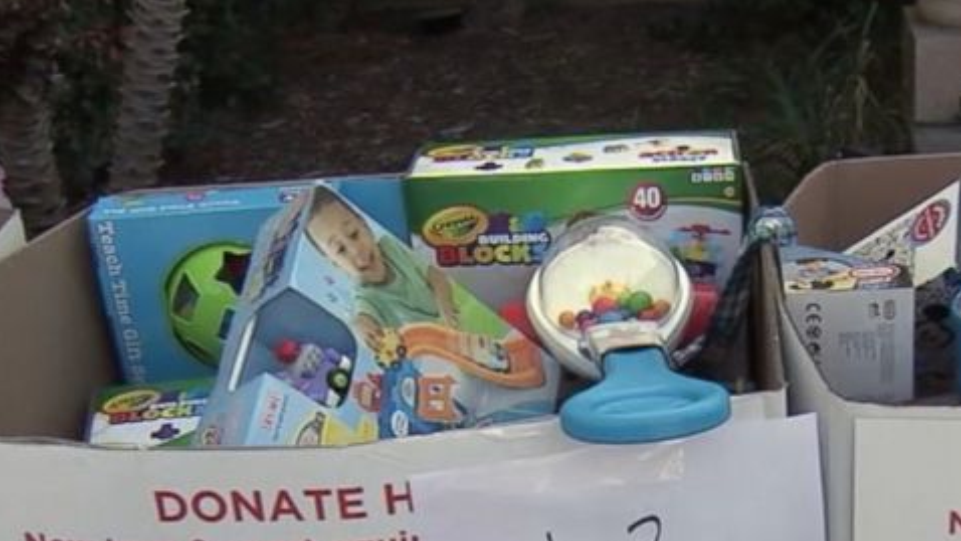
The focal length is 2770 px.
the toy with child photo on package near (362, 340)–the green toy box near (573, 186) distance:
30cm.
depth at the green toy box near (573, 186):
220cm.
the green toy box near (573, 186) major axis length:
27cm.
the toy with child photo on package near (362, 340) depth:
198cm.
